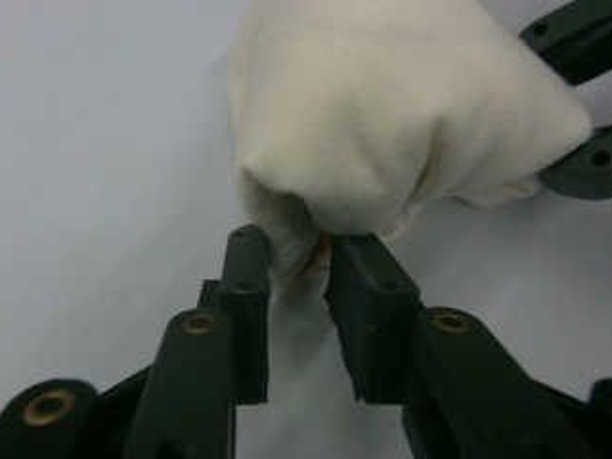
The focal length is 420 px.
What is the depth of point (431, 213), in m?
0.123
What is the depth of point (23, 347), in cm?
12.3
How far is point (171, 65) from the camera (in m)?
0.164
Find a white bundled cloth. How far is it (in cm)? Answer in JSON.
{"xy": [402, 109], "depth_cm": 7.1}
